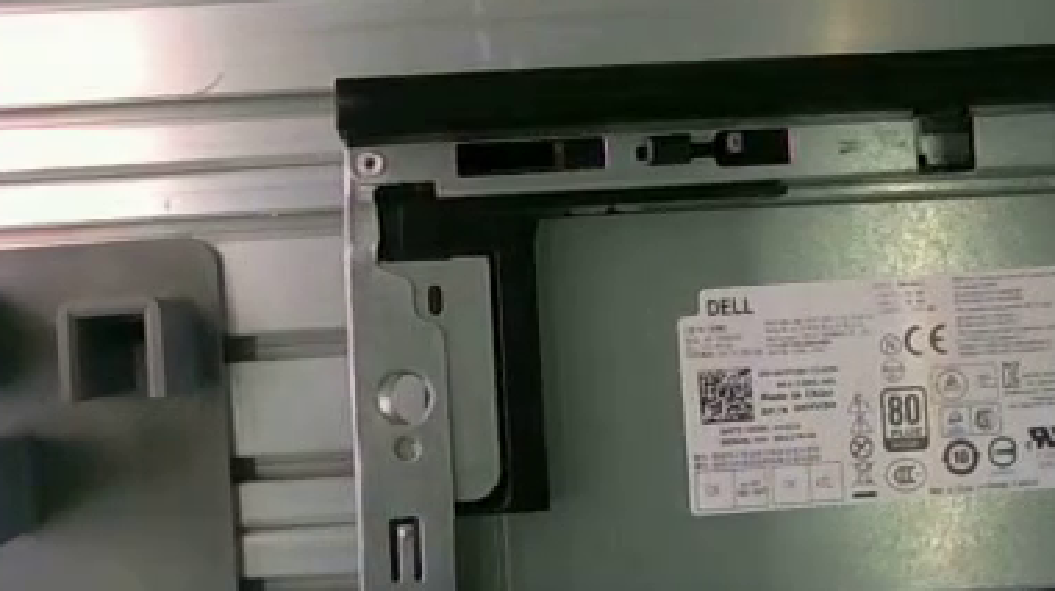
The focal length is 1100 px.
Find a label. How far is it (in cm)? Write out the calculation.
Location: (895, 387)
Edges: (875, 282), (891, 498)
Span in pixels = √((891 − 875)² + (498 − 282)²) = 217 px
True span ≈ 4.1 cm
Depth = focal length × true span / span in pixels = 1100 × 4.1 / 217 = 20.8 cm
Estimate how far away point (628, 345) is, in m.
0.21
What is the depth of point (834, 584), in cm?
20.6
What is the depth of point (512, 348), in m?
0.19
